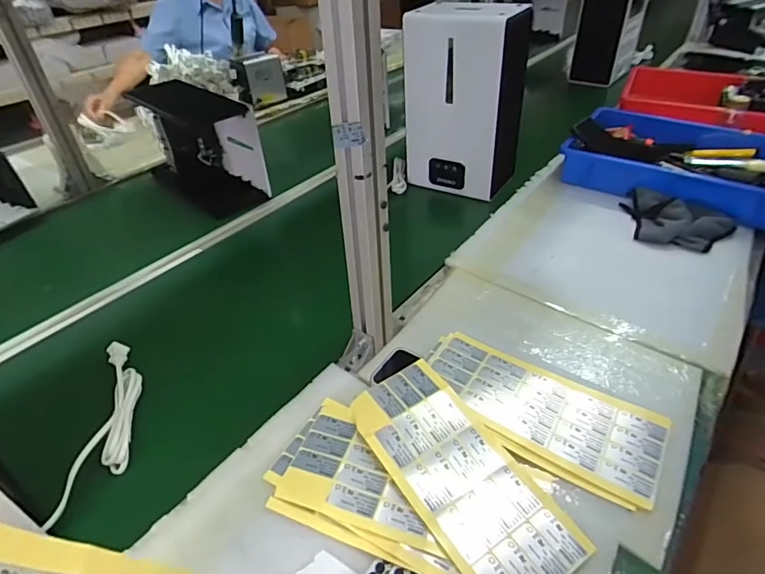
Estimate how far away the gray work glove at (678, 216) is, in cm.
85.7
